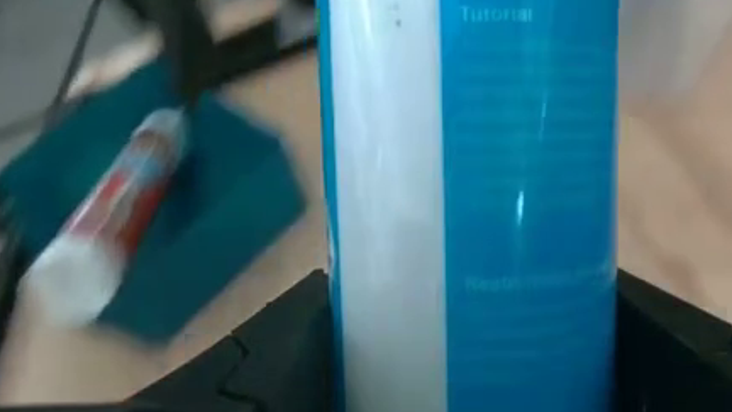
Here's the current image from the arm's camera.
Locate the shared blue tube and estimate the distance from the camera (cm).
(468, 177), 7 cm
